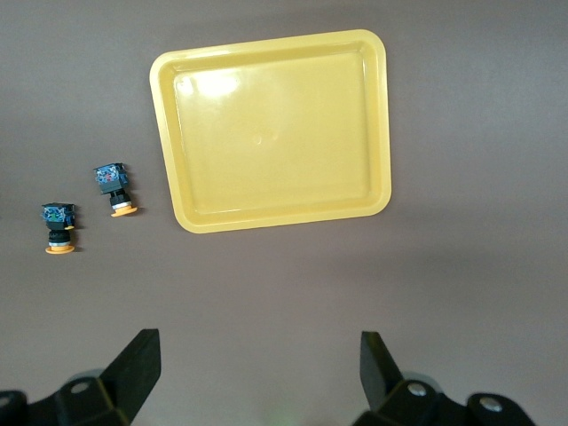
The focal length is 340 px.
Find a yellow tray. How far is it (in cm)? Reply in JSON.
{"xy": [274, 134], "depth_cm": 52.6}
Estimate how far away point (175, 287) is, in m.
0.586
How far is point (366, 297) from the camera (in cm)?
58.7
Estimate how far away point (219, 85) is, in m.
0.509
